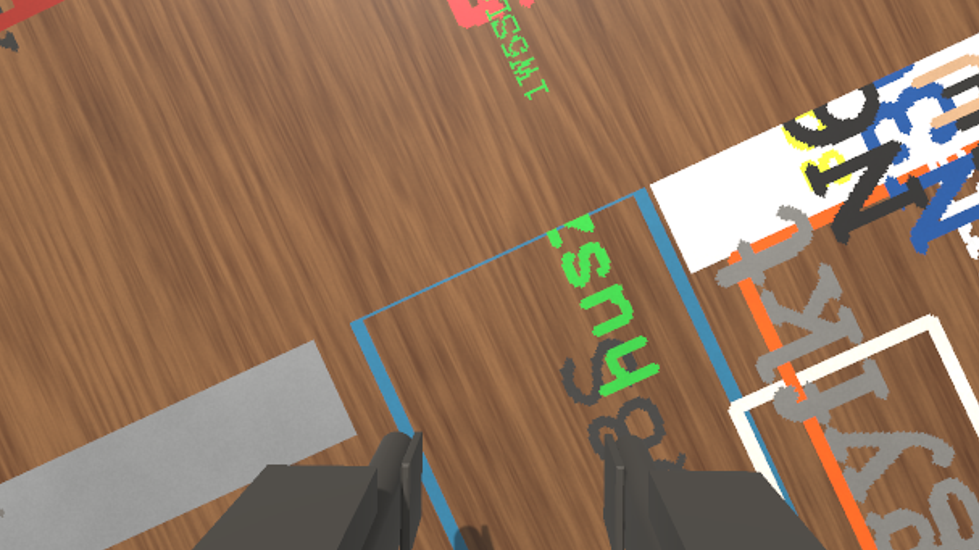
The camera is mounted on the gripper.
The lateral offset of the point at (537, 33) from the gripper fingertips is 0.006 metres to the right.
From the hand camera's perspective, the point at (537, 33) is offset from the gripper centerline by 0.097 metres up.
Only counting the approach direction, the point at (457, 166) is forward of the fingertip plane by 0.044 metres.
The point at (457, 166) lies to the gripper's left.
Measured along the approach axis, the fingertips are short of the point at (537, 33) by 0.043 metres.
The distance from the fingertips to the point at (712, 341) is 0.069 metres.
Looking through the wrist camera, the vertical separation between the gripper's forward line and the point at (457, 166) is 0.062 metres up.
